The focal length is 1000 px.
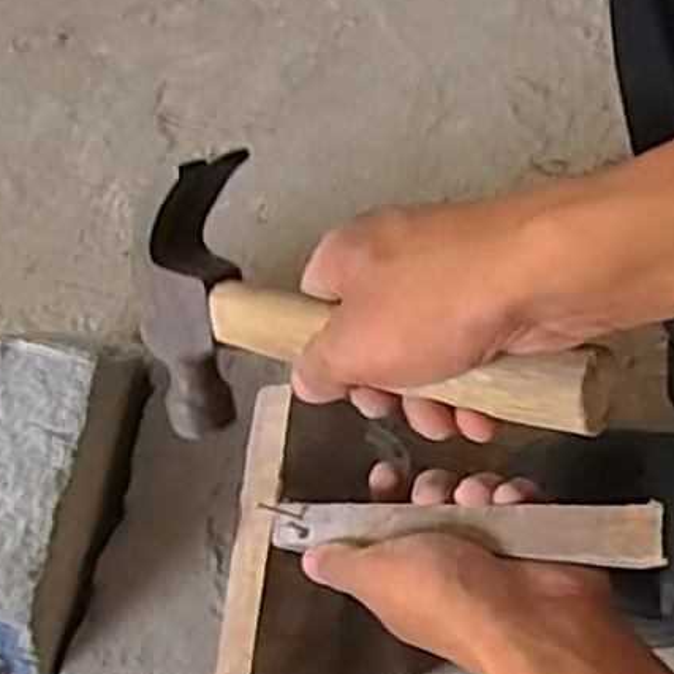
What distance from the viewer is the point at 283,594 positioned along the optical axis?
19.20 inches

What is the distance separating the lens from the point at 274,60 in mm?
669

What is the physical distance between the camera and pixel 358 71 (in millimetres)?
667

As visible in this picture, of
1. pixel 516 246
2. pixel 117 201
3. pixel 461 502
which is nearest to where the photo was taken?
pixel 516 246

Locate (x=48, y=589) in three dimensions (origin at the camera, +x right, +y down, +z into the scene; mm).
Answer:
(-141, 123, 482)

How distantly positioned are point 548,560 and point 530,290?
5.47 inches

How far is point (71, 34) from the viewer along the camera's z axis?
0.665m

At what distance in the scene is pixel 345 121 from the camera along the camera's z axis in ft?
2.168

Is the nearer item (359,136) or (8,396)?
(8,396)

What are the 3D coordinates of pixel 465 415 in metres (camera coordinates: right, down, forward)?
(0.044, 0.027, 0.341)

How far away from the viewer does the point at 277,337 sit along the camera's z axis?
387 mm

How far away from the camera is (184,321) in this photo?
42.4cm

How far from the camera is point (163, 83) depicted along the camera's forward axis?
2.181 feet

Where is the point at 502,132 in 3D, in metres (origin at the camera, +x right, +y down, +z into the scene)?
(0.109, -0.135, 0.660)

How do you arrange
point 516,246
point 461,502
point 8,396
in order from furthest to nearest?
point 8,396
point 461,502
point 516,246

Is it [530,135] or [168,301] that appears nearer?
[168,301]

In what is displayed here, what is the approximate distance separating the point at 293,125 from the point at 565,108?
17.9 cm

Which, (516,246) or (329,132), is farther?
(329,132)

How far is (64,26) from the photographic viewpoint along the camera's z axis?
667 mm

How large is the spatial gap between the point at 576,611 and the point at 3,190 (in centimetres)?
45.6

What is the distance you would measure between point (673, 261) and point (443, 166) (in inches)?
15.49

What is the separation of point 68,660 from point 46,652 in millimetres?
28

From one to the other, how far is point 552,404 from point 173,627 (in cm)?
29.5
